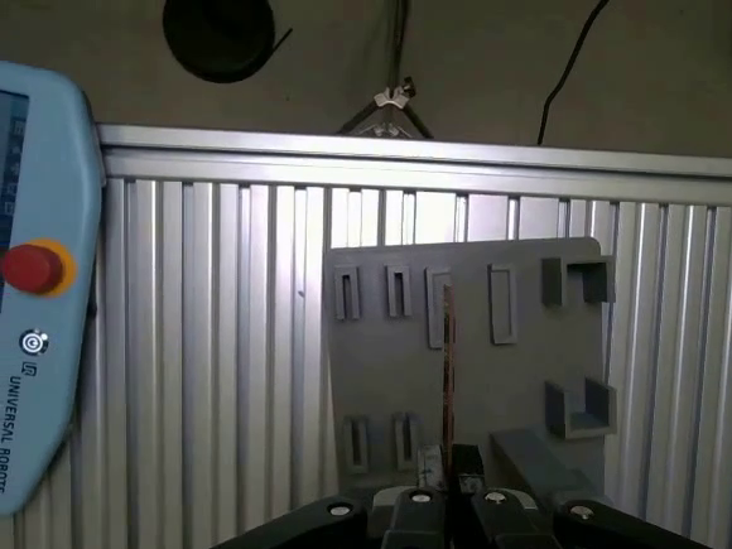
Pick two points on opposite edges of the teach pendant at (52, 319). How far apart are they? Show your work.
Actual span ≈ 25.1 cm
Edge pixels: (52, 72), (52, 458)
Span in the image = 458 − 72 = 386 px
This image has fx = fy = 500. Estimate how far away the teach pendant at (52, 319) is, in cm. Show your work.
Depth = focal length × actual span / span in the image = 500 × 25.1 / 386 = 32.5 cm
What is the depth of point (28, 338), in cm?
31.9
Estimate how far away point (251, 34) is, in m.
1.079
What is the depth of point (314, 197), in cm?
36.1
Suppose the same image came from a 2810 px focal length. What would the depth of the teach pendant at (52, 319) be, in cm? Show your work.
Depth = focal length × actual span / span in the image = 2810 × 25.1 / 386 = 182.7 cm
